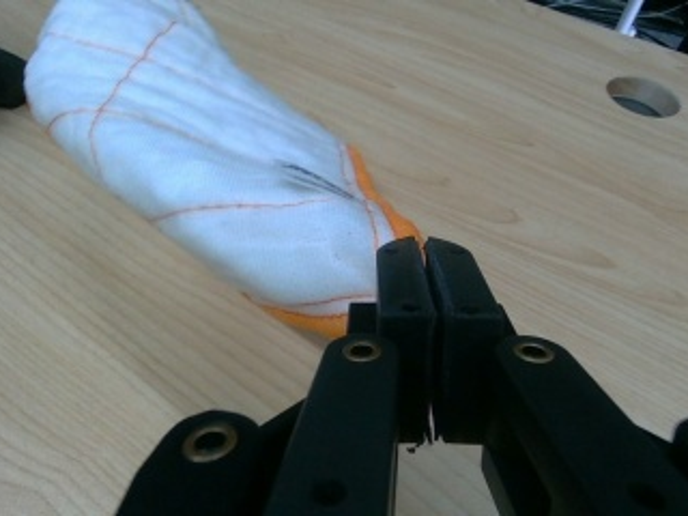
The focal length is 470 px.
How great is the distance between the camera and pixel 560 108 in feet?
0.979

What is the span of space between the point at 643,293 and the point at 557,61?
0.208 m

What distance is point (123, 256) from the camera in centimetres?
21.8

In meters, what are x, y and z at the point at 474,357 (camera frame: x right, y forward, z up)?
(0.022, 0.077, -0.017)

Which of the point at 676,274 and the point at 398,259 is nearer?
the point at 398,259

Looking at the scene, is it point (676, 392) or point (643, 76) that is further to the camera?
point (643, 76)

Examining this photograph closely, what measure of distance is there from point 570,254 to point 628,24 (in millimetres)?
1684

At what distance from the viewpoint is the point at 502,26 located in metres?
0.367

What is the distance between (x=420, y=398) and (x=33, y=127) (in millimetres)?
288

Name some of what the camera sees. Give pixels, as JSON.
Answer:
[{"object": "cloth", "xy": [209, 170]}]

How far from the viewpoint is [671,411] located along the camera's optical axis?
0.174 meters

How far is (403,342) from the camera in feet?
0.259

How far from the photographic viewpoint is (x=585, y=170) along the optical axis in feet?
0.856

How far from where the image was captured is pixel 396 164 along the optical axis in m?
0.260

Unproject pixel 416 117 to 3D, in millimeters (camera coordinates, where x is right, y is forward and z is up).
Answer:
(45, 288, 87)

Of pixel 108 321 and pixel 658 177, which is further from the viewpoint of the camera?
pixel 658 177

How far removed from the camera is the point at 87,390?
179 millimetres

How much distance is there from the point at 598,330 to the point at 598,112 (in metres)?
0.171
